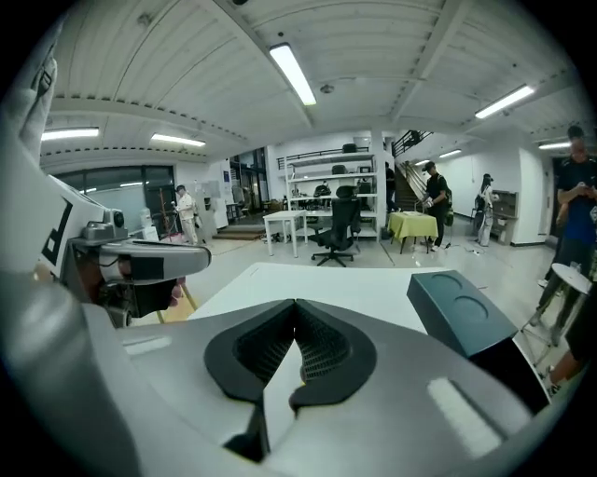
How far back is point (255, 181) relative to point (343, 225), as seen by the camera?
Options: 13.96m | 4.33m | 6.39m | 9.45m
4.33m
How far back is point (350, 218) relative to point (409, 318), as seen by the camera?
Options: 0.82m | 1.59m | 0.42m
1.59m
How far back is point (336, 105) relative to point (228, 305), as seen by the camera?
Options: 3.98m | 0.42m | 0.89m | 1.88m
1.88m
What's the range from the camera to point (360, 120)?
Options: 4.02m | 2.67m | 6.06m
2.67m
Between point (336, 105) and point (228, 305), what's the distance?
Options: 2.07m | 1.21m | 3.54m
3.54m
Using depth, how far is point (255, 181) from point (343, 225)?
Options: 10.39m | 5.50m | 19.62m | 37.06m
5.50m
